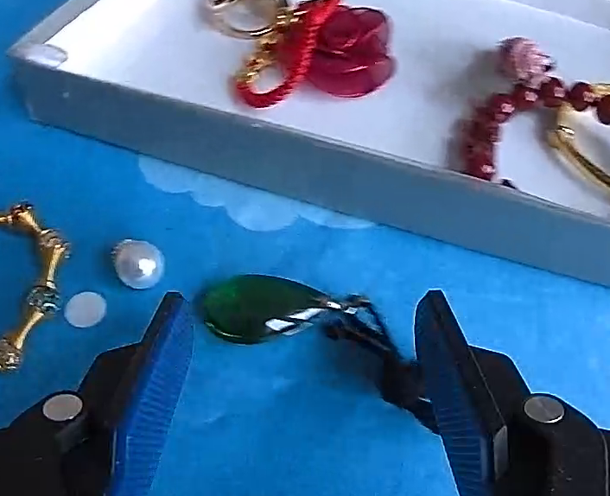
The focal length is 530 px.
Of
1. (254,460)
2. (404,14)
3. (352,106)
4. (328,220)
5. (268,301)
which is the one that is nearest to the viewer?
(254,460)

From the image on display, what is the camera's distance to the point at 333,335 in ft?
0.479

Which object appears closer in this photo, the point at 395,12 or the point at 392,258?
the point at 392,258

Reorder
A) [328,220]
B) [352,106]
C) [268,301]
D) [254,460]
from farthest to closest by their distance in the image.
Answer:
[352,106] → [328,220] → [268,301] → [254,460]

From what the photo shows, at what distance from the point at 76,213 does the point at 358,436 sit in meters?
0.114

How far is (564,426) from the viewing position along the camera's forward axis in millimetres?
73

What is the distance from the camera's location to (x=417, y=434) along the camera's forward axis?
13.1 centimetres

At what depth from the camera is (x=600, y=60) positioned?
0.218 metres

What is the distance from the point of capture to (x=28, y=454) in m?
0.067

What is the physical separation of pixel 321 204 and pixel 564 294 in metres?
0.082

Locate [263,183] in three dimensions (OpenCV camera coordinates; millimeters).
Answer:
(-13, -21, 170)

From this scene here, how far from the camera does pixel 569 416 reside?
75 millimetres

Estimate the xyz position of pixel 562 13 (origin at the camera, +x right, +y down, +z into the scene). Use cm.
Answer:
(13.7, -12.0, 23.8)

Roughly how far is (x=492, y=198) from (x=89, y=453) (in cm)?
11.3

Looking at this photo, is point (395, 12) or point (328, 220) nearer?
point (328, 220)

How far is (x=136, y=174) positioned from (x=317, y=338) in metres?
0.086

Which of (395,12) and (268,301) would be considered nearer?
(268,301)

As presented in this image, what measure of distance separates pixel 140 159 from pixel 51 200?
0.036 m

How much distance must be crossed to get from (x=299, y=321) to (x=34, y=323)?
0.079m

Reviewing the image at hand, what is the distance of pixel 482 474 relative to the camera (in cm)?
7.4

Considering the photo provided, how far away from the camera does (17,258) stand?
0.518ft

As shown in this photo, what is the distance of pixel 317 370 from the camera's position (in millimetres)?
141

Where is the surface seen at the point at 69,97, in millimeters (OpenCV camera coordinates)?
(-84, -51, 170)
